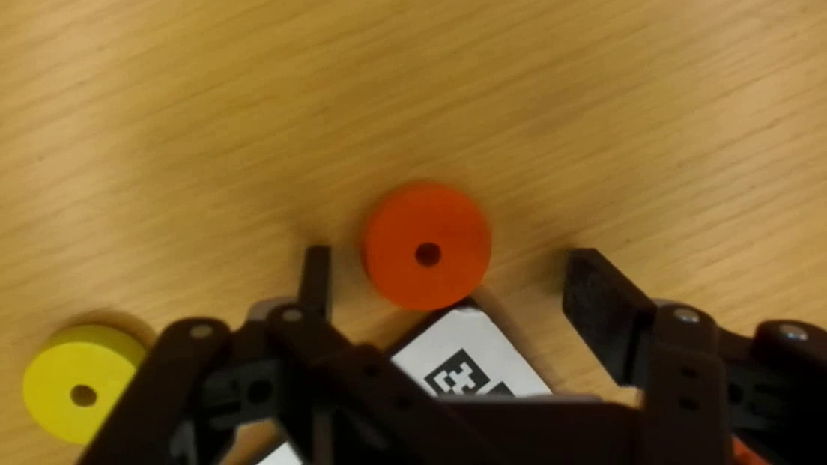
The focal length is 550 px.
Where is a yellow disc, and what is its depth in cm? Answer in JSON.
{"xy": [79, 374], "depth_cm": 15.8}
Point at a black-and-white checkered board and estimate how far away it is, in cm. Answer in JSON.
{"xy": [462, 361], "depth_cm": 16.6}
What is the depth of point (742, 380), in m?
0.113
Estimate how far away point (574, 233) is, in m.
0.164
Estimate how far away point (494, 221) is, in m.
0.162
